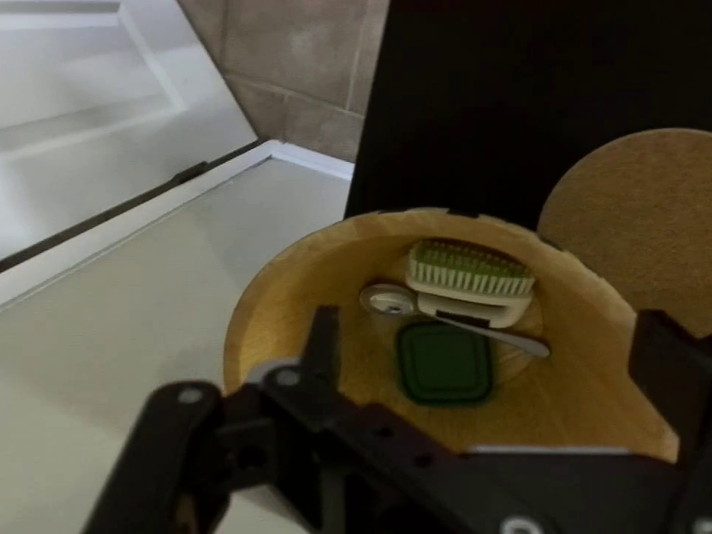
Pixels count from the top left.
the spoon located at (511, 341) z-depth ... 474 mm
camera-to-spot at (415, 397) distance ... 513 mm
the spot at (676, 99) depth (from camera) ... 373 mm
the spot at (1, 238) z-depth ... 741 mm
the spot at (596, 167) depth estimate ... 401 mm
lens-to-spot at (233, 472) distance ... 115 mm
